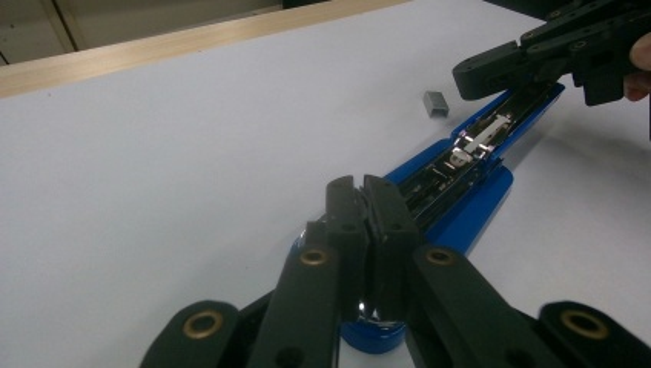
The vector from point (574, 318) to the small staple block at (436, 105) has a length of 20 cm.
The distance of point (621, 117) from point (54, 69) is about 47 cm.
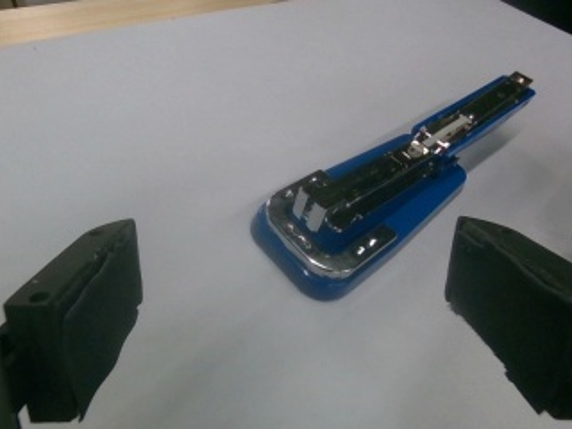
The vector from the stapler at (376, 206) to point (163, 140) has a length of 13 cm.
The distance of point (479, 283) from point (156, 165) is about 17 cm.
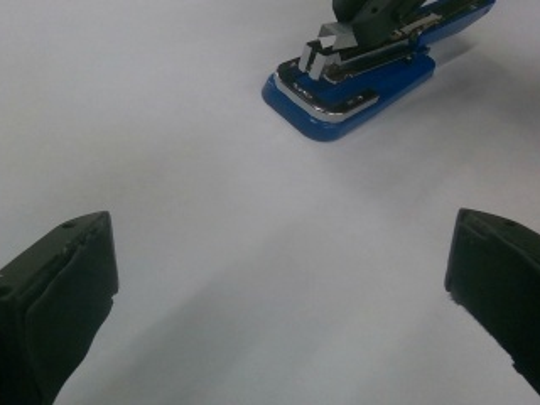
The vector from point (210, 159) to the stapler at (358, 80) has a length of 11 cm.
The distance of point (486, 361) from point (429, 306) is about 3 cm.
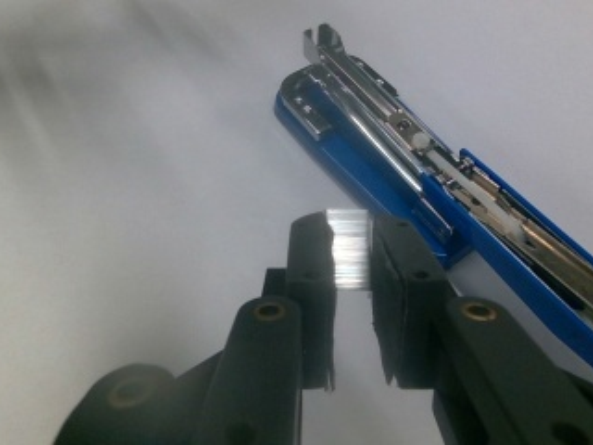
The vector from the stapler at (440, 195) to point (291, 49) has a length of 15 cm.
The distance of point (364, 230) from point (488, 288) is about 11 cm.
